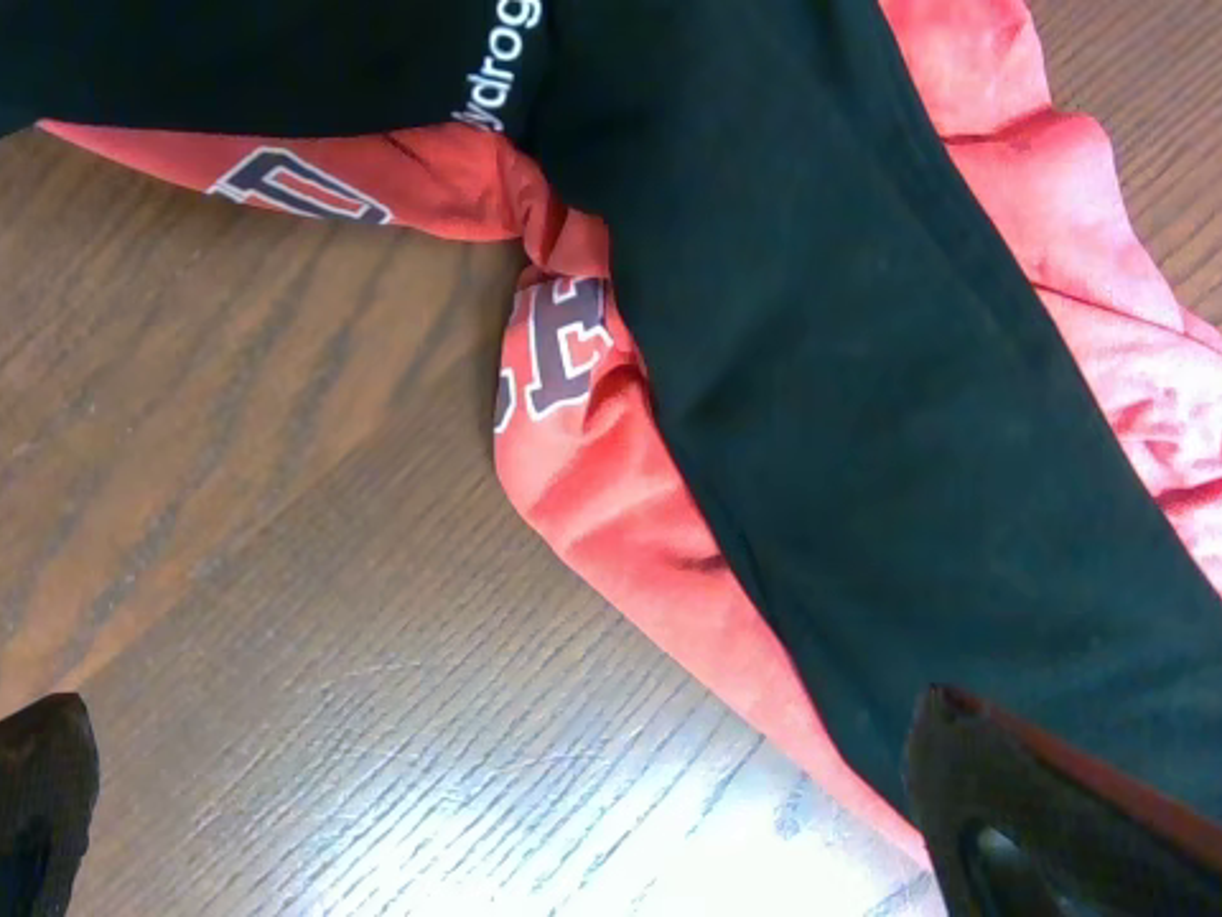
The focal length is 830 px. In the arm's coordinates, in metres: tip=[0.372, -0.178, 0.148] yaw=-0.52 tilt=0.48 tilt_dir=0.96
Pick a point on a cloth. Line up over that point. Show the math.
Cloth: at (1210, 424)
Spot straight below the gripper: (473, 597)
Error right in the picture ≈ 0.224 m
Error up in the picture ≈ 0.053 m
Picture right, in the arm's axes = (cos(yaw), sin(yaw)) = (cos(-0.52), sin(-0.52)) = (0.868, -0.497)
Picture up, in the arm's axes = (-sin(yaw), cos(yaw)) = (0.497, 0.868)
Move = error right × picture right + error up × picture up = 0.224 × (0.868, -0.497) + 0.053 × (0.497, 0.868) = (0.221, -0.065) m
Target = tip + move = (0.372, -0.178) + (0.221, -0.065) = (0.593, -0.243) m
Distance to move = √(0.221² + (-0.065)²) = 0.230 m
Lined up already (within 0.02 m)? 0.230 ≥ 0.02, so no
